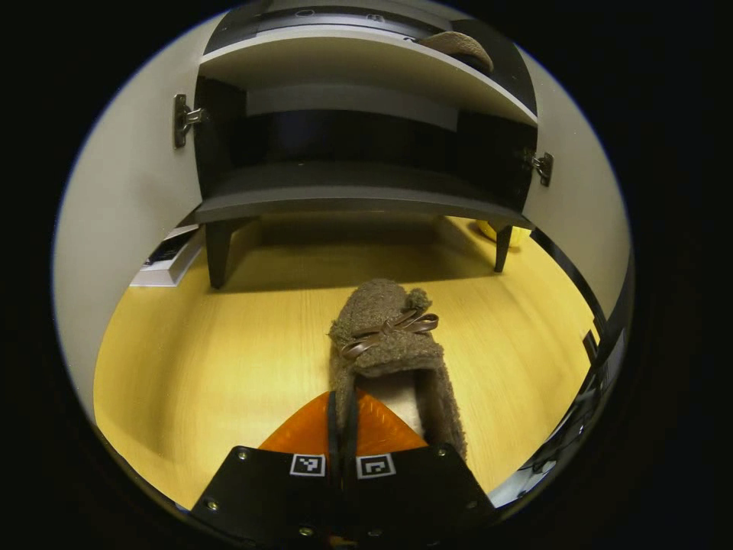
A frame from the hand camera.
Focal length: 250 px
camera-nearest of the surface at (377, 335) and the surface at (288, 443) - The surface at (288, 443).
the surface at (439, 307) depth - 33.0 cm.
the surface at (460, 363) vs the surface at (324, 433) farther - The surface at (460, 363).
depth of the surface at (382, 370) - 14.1 cm.
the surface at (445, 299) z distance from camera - 34.5 cm.
